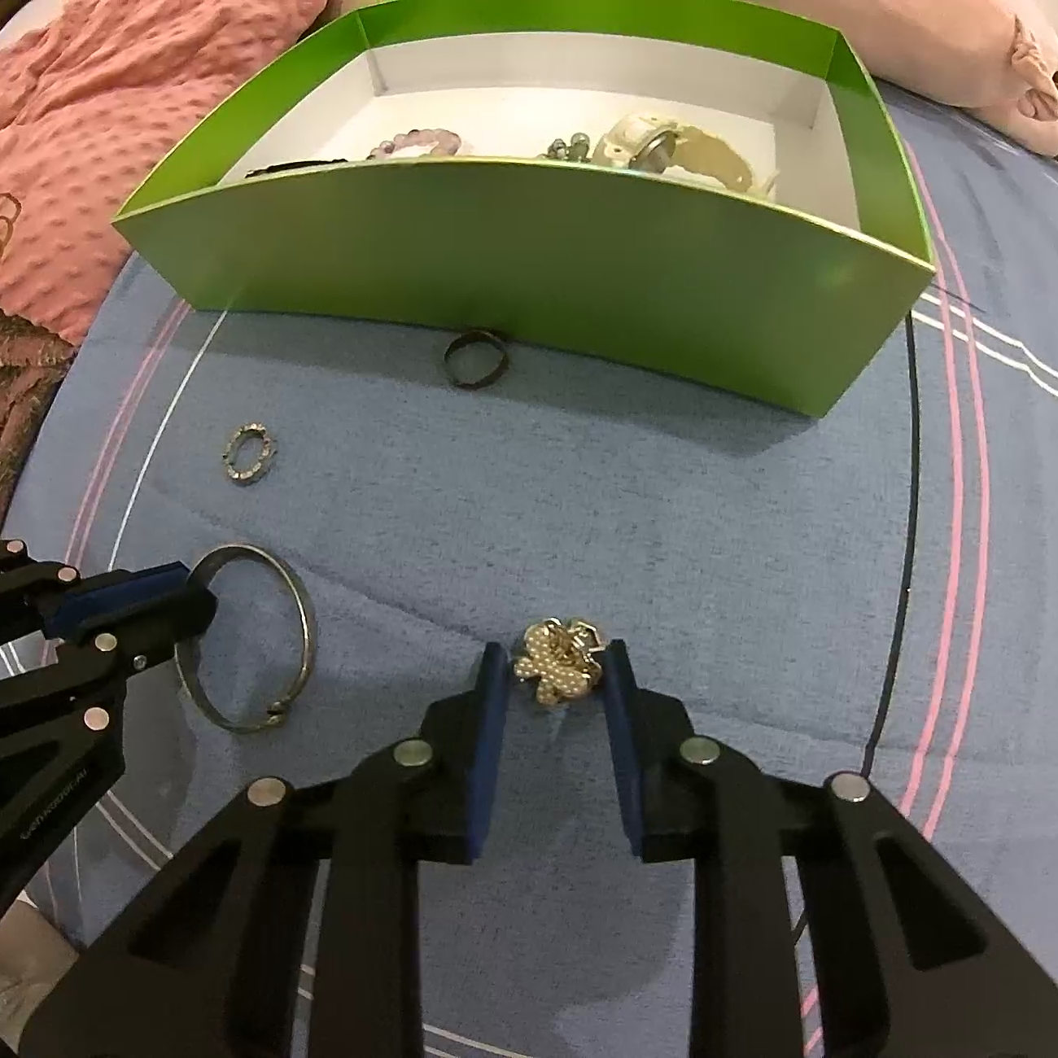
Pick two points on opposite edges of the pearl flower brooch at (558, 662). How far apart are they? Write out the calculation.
Real size ≈ 2.2 cm
Edge pixels: (557, 705), (560, 619)
Apparent size = √((560 − 557)² + (705 − 619)²) = 86 px
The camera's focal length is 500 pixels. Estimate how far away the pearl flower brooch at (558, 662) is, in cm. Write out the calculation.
Distance from the camera = focal length × real size ÷ apparent size = 500 × 2.2 ÷ 86 = 12.8 cm
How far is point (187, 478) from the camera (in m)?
0.157
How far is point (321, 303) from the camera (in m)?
0.158
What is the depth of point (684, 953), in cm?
10.6
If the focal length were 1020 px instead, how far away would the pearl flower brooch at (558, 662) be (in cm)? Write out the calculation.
Distance from the camera = focal length × real size ÷ apparent size = 1020 × 2.2 ÷ 86 = 26.1 cm
